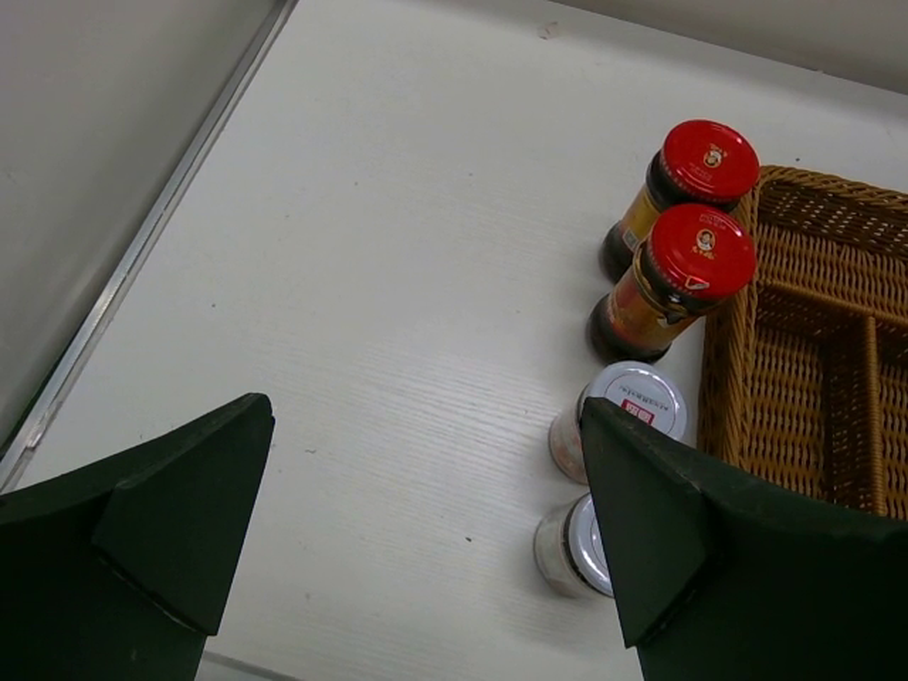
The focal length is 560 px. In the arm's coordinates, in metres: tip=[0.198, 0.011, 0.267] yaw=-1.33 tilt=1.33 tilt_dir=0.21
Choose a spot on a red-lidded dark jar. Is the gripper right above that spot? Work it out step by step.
Red-lidded dark jar: at (704, 163)
Where the gripper would land: (391, 530)
Offset right in the picture ≈ 0.191 m
Offset up in the picture ≈ 0.216 m
Picture right, in the arm's axes = (cos(yaw), sin(yaw)) = (cos(-1.33), sin(-1.33)) = (0.238, -0.971)
Picture up, in the arm's axes = (-sin(yaw), cos(yaw)) = (0.971, 0.238)
Move = offset right × picture right + offset up × picture up = 0.191 × (0.238, -0.971) + 0.216 × (0.971, 0.238) = (0.255, -0.134) m
Target = tip + move = (0.198, 0.011) + (0.255, -0.134) = (0.453, -0.123) m
Length of the move = √(0.255² + (-0.134)²) = 0.288 m
Lined up (within 0.02 m)? 0.288 ≥ 0.02, so no
